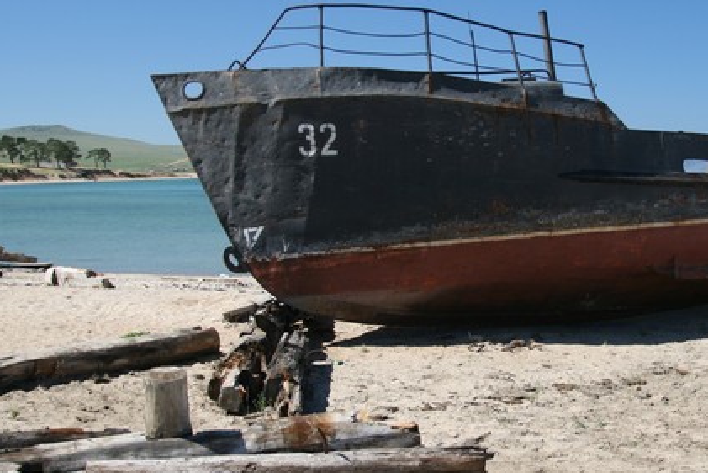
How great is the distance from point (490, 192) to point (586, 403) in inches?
120

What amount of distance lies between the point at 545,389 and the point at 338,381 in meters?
1.87

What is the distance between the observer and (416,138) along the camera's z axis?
29.3ft

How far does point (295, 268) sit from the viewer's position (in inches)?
360

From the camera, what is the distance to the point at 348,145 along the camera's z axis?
8.90 metres

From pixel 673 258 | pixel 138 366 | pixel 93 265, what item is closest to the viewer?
pixel 138 366

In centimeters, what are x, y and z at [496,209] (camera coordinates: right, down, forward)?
(157, -29, 906)

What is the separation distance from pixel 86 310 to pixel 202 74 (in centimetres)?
432

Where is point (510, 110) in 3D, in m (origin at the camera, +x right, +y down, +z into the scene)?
(1.73, -1.40, 9.08)

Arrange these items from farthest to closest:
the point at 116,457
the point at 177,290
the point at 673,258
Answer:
the point at 177,290 > the point at 673,258 > the point at 116,457

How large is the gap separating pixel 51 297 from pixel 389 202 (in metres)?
6.34

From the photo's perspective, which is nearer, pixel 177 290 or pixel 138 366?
pixel 138 366

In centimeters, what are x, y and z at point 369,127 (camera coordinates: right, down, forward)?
(17, -116, 891)

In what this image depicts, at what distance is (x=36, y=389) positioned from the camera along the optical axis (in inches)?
290

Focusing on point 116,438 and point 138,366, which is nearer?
point 116,438

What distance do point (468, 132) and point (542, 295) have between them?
6.98 feet

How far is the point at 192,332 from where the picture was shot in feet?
29.0

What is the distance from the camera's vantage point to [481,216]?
9.04 meters

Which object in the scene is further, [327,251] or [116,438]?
[327,251]

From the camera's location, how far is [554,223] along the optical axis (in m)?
9.21

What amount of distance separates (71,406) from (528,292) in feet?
16.2

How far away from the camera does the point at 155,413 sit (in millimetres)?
4567

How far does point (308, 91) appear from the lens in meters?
8.89
